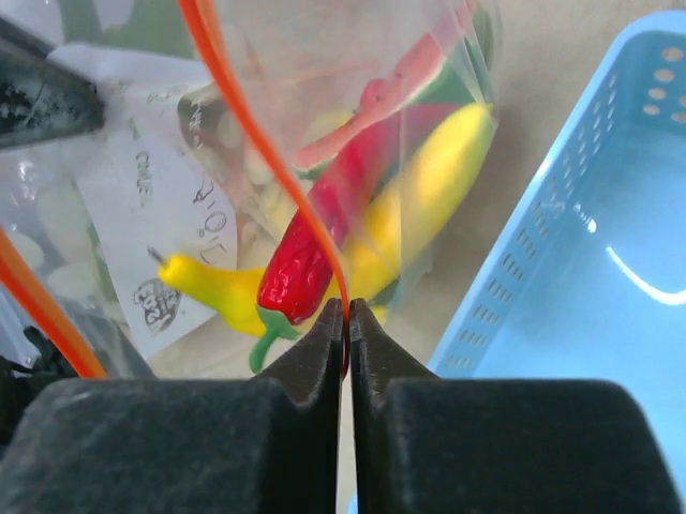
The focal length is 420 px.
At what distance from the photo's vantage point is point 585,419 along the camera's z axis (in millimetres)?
33

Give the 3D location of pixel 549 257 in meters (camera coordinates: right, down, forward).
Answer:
(0.127, -0.003, 0.266)

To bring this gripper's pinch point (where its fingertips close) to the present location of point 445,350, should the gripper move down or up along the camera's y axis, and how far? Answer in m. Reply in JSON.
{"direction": "down", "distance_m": 0.028}

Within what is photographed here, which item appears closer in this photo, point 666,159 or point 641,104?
point 641,104

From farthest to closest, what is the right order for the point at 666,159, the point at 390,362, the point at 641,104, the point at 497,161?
the point at 497,161
the point at 666,159
the point at 641,104
the point at 390,362

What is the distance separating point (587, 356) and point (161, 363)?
364 mm

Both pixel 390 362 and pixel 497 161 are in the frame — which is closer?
pixel 390 362

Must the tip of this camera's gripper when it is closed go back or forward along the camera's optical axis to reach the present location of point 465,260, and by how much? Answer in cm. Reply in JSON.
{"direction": "forward", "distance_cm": 14.4}

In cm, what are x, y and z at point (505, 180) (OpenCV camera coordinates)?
(10.8, -5.7, 29.2)

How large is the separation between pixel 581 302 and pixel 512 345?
0.049 m

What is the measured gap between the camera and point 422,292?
11.94 inches

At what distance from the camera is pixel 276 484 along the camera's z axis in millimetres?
38

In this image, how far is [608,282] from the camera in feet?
0.822

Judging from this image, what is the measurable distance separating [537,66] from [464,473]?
1.094 feet

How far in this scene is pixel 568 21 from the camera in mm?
294

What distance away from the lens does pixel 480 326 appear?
0.237 meters

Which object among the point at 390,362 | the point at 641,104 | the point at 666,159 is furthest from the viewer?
the point at 666,159

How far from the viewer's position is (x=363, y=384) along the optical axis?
7.7 centimetres

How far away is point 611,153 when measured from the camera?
25.5cm

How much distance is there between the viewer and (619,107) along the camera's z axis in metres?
0.227

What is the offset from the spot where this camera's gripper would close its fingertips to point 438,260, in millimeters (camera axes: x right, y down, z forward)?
(65, -17, 153)

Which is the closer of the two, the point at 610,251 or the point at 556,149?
the point at 556,149

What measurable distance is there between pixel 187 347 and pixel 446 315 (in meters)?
0.247

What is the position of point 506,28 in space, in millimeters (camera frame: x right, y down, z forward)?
(118, -177, 314)

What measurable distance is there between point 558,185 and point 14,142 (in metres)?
0.223

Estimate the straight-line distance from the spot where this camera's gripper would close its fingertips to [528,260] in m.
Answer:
0.147

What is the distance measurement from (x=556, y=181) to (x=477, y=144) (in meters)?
0.044
